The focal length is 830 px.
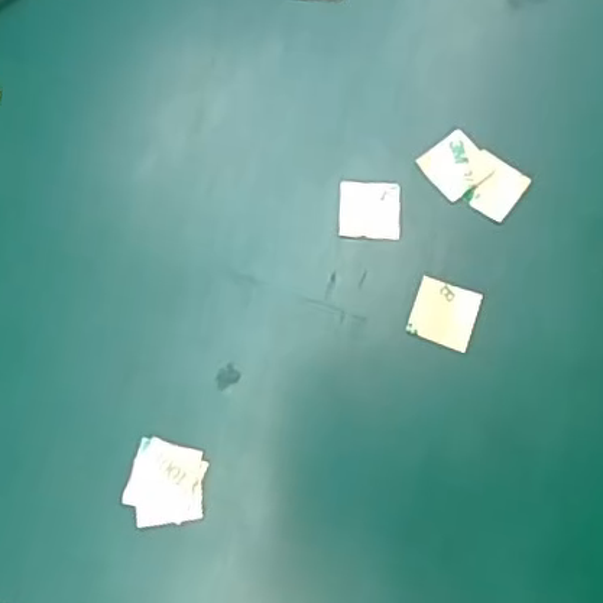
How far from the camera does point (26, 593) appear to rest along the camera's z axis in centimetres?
19.5

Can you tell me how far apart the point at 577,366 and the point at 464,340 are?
0.03m

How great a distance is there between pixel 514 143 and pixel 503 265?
3.5 centimetres

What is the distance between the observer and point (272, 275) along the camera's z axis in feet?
0.69

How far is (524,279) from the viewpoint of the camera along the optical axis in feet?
0.68

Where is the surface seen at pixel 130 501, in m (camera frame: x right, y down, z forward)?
(-0.039, 0.046, 0.197)

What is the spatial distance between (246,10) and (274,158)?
0.158 ft

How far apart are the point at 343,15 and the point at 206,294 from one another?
0.293ft

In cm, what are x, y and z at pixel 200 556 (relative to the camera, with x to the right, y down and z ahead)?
(-2.3, 5.7, 19.5)

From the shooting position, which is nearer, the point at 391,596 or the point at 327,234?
the point at 391,596

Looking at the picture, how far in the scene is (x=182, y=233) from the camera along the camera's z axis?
214 millimetres

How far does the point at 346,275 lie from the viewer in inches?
8.31

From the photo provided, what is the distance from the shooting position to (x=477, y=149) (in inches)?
8.57

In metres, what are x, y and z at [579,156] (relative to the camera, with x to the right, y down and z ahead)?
(0.073, -0.038, 0.218)

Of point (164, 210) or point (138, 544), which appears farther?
point (164, 210)

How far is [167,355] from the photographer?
0.679 ft

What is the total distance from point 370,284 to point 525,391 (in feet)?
0.15

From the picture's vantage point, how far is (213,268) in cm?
21.2

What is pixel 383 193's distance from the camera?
0.21 m

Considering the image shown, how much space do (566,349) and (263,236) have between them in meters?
0.08
